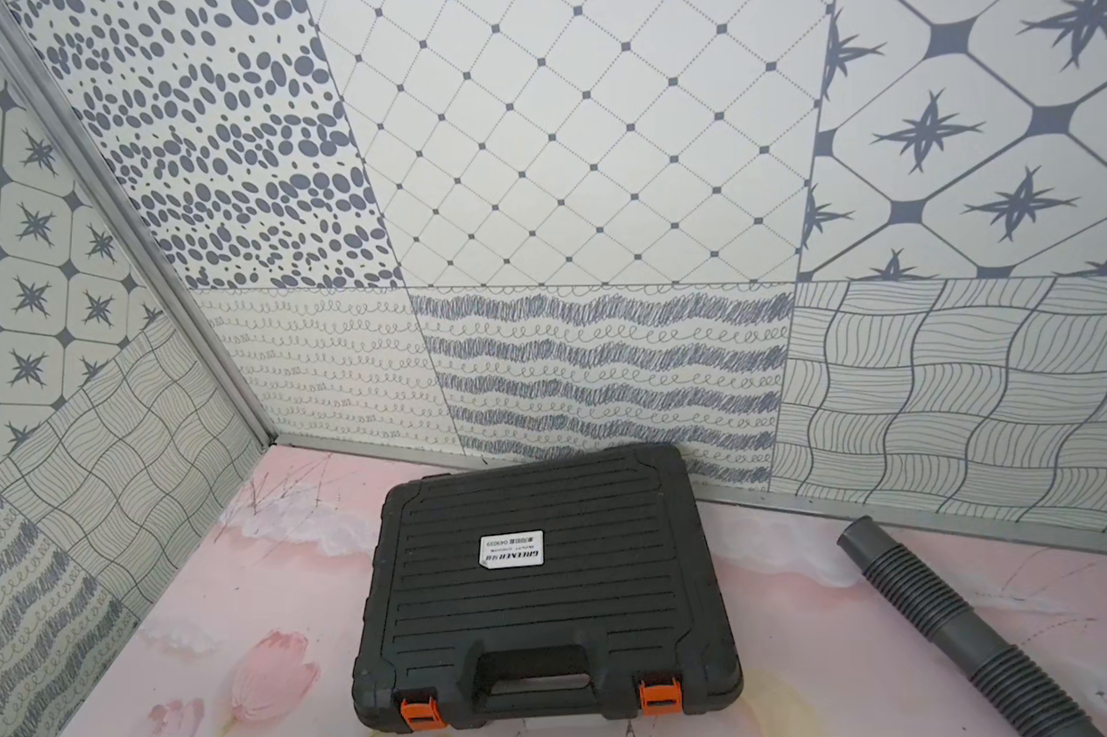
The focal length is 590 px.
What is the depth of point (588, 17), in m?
0.449
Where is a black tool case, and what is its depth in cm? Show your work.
Location: (588, 628)
Opposite edges: (366, 599), (713, 575)
Span in the image = √((713 − 366)² + (599 − 575)²) = 348 px
True span ≈ 35.8 cm
Distance from the camera = focal length × true span / span in the image = 590 × 35.8 / 348 = 60.7 cm
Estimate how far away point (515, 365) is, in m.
0.725
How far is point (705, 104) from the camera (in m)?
0.461
